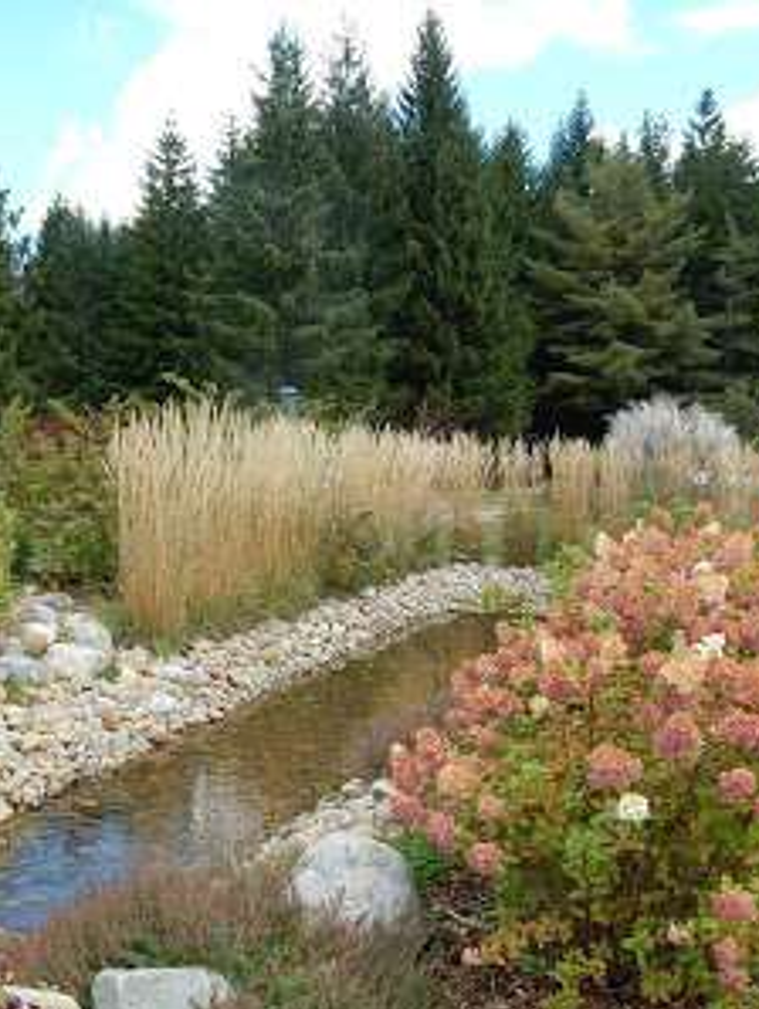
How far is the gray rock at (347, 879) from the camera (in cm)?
313.7
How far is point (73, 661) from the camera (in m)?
6.836
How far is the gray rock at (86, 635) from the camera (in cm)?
721.9
